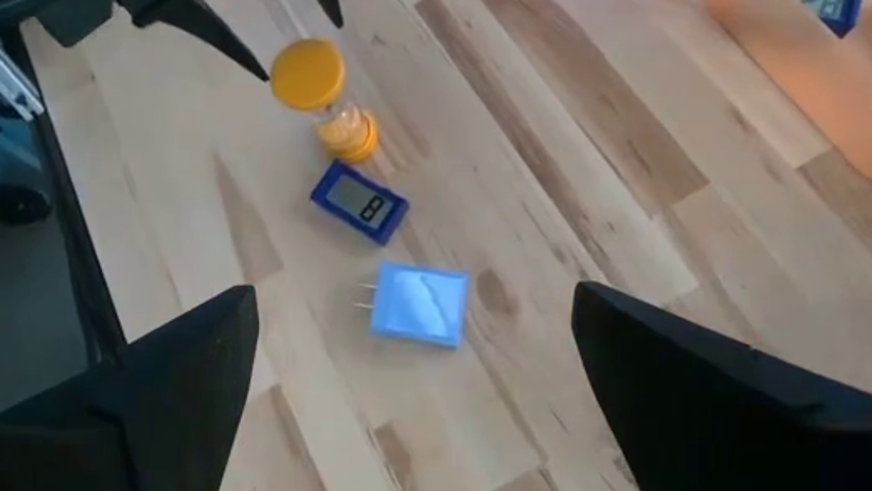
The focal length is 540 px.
sideways move needed to align with the orange tray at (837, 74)? A rough figure will do. Spell it out.
Answer: Right twenty-five centimetres
I'm trying to aim at the sand timer — tell me the sideways and up/down shift. A rough figure will do. Spell it out.
Answer: Left five centimetres; up two centimetres
Find the depth of the orange tray. A rough figure will do. Spell it out.
Answer: Thirty centimetres
How far in the gripper's pointing direction does the sand timer lie beyond the fingertips? A rough figure will do. Spell it out.
Answer: Twenty-three centimetres
